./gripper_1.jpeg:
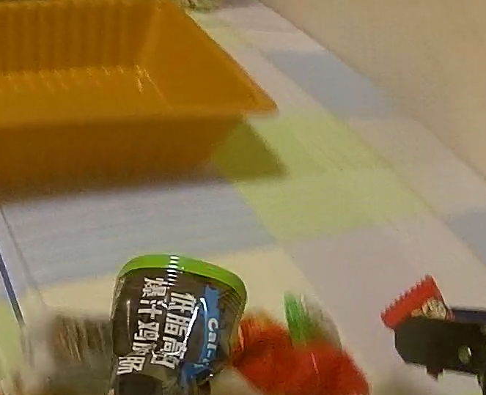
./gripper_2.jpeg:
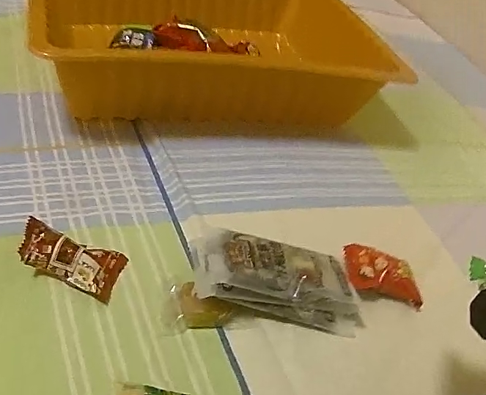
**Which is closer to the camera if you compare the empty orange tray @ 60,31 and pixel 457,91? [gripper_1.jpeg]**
The empty orange tray @ 60,31 is closer to the camera.

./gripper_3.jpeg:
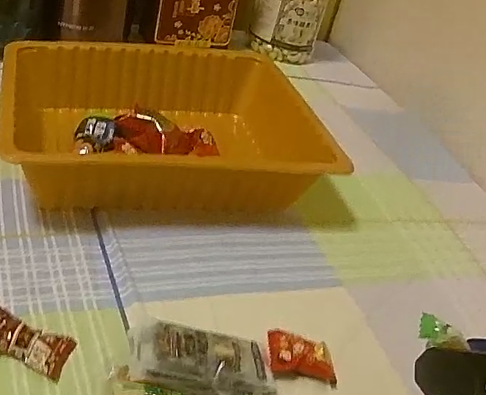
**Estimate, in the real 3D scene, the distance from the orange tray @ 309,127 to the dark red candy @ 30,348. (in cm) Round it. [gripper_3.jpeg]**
They're about 30cm apart.

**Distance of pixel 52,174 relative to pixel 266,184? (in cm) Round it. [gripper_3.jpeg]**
16cm

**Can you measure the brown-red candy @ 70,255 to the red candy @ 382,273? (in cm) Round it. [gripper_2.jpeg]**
It's about 16cm.

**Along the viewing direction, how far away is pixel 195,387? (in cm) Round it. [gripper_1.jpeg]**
Close to 15cm.

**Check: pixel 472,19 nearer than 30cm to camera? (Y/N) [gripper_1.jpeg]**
N

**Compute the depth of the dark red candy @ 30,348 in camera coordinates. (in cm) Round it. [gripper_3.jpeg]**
Around 29cm.

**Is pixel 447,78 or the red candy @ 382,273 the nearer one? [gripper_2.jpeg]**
The red candy @ 382,273 is nearer the lens.

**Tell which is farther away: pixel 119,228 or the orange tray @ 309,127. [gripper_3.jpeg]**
The orange tray @ 309,127 is the more distant one.

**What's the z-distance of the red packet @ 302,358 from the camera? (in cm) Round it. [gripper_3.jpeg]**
Roughly 32cm from the viewpoint.

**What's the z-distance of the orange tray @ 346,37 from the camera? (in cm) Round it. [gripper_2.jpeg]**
About 45cm from the camera.

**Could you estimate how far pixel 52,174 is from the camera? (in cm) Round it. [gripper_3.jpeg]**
Around 36cm.

